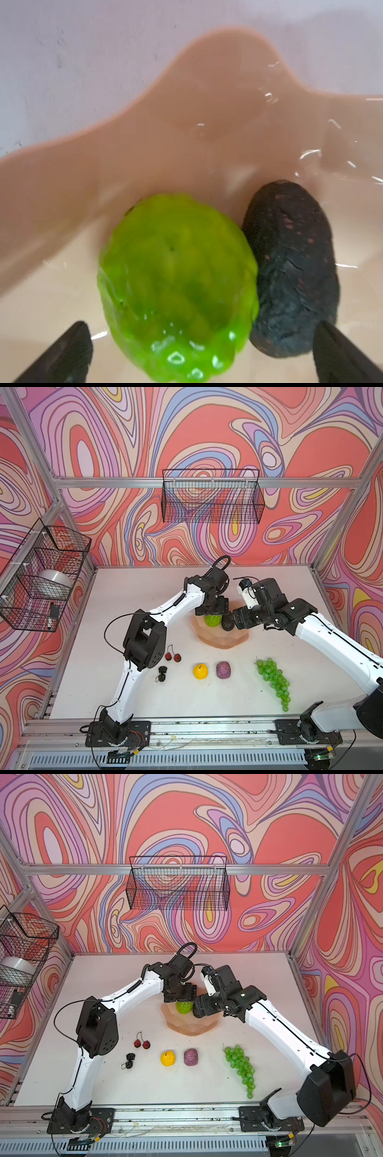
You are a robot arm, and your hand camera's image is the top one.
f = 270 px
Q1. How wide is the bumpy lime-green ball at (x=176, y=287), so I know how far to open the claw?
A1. ~7.4 cm.

